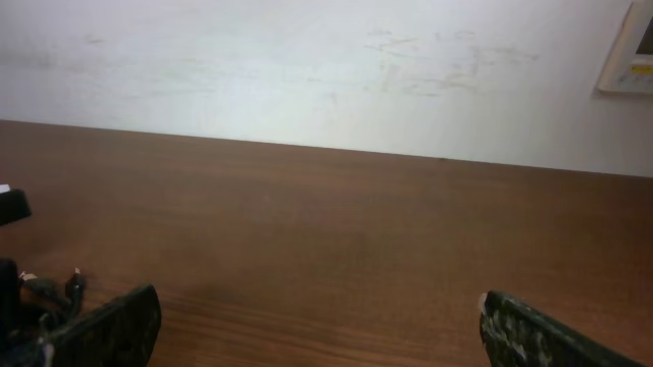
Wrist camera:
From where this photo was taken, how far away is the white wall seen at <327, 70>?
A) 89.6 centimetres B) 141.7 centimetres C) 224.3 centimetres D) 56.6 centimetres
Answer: D
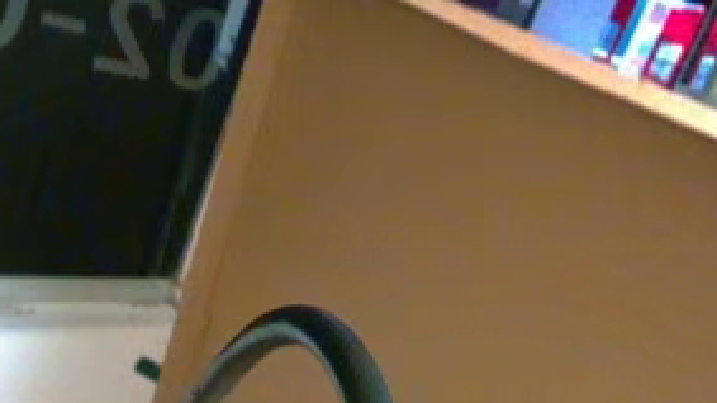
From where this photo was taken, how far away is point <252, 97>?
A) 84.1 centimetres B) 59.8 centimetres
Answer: A
